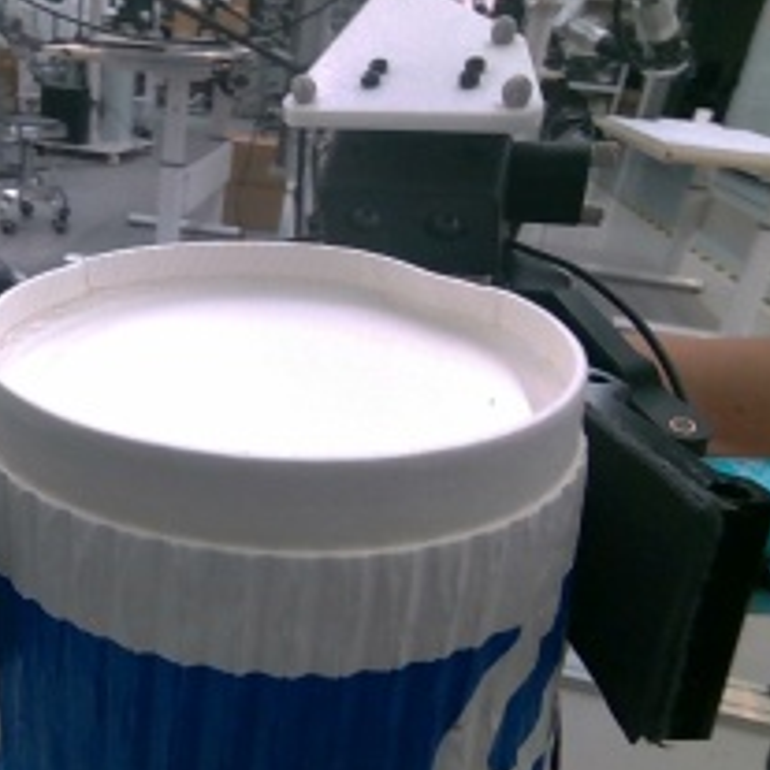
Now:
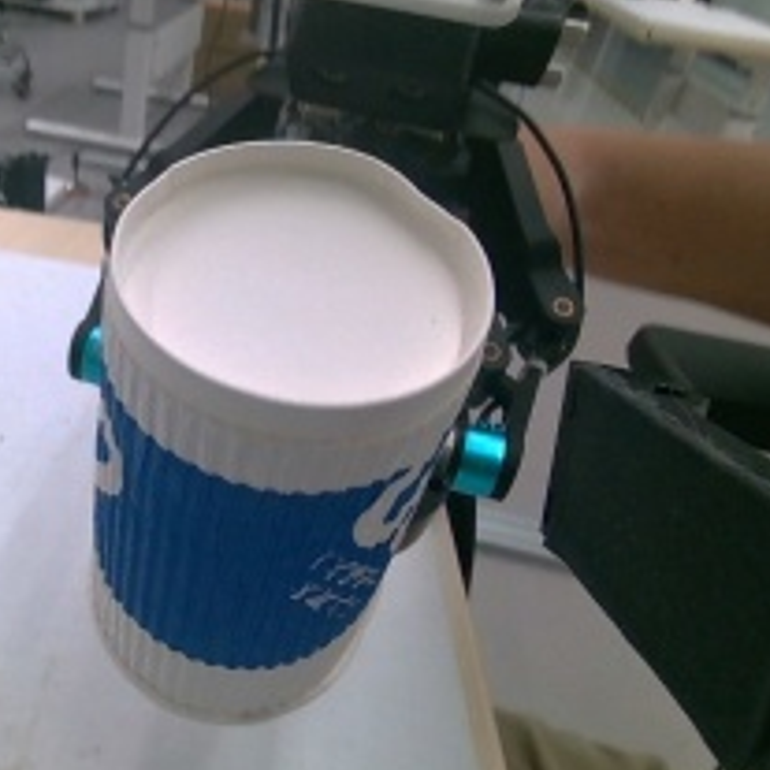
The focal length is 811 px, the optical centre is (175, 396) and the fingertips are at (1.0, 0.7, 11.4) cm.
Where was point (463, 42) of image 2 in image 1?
[492, 162]
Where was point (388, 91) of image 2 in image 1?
[420, 220]
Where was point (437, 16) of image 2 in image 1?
[459, 131]
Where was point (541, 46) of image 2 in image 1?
[572, 173]
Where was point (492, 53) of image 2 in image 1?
[526, 181]
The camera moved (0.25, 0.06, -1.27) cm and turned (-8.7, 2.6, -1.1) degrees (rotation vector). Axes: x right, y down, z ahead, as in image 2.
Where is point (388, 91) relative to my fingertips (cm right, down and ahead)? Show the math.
In image 1: (420, 220)
Lens distortion: small
Without the rotation = (420, 220) rotated by (8.7, -2.6, 1.1) degrees = (395, 93)
Parallax in x = 395 − 388 = 7 px, too small to triangulate
Estimated depth ≈ 18.7 cm
Right of the camera = (x − centre x) × depth ÷ focal length = (388 − 175) × 18.7 ÷ 811 = 4.9 cm
Down from the camera = (y − centre y) × depth ÷ focal length = (91 − 396) × 18.7 ÷ 811 = -7.0 cm
Offset = (right, down, depth) − fingertips = (4.9, -7.0, 18.7) − (1.0, 0.7, 11.4) = (3.9, -7.7, 7.3) cm
If I closed now, would that point be between the fingertips? no
